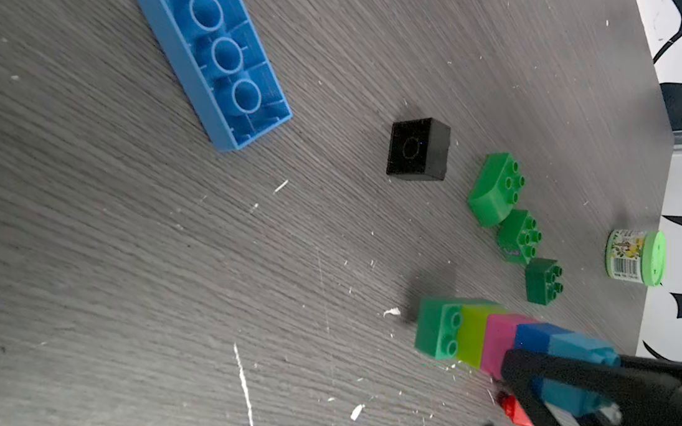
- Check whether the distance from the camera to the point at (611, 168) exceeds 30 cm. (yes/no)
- yes
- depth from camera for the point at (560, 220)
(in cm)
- 43.8 cm
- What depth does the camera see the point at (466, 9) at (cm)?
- 30.9 cm
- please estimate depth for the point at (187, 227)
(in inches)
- 7.2 in
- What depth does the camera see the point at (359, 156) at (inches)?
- 9.7 in
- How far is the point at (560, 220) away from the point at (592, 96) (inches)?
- 6.0 in
